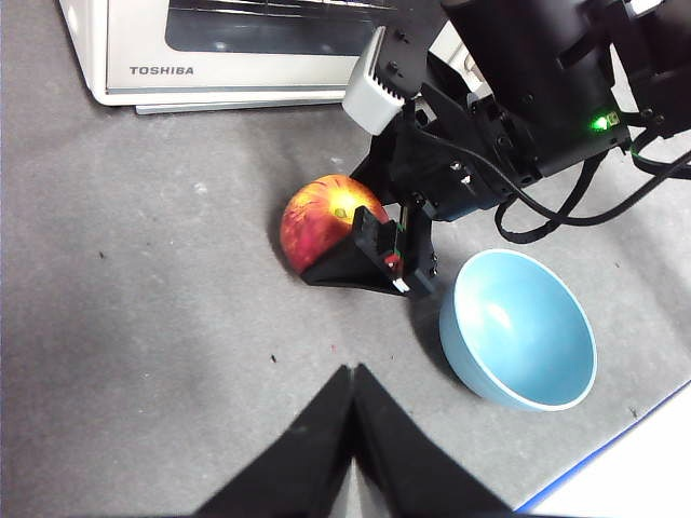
Q: Ignore everything else; how wide is the empty bowl? Report lengths in millimeters. Return JSON.
A: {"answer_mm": 116}
Q: For this image, determine the depth of the empty bowl. Report lengths in millimeters. Return JSON.
A: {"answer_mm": 404}
Q: Say the depth of the apple. Report lengths in millimeters. Return JSON.
A: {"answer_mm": 317}
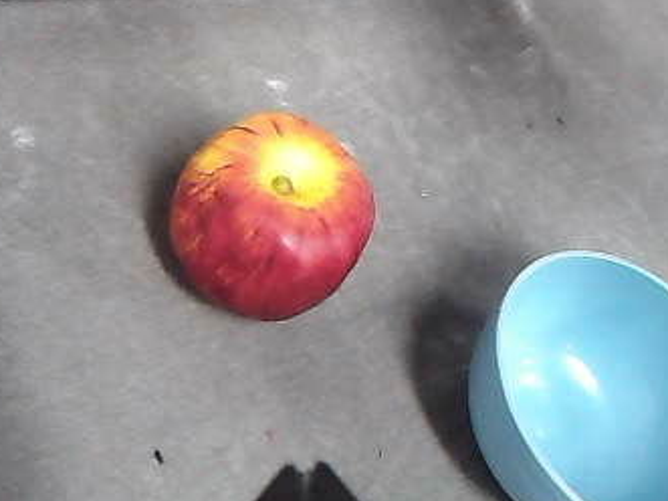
Q: Ignore everything else; how wide is the apple? Report lengths in millimeters. Return JSON.
A: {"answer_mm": 78}
Q: For this image, determine the depth of the bowl. Report lengths in millimeters. Return JSON.
A: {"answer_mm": 404}
Q: Say the depth of the apple. Report lengths in millimeters. Return JSON.
A: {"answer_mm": 315}
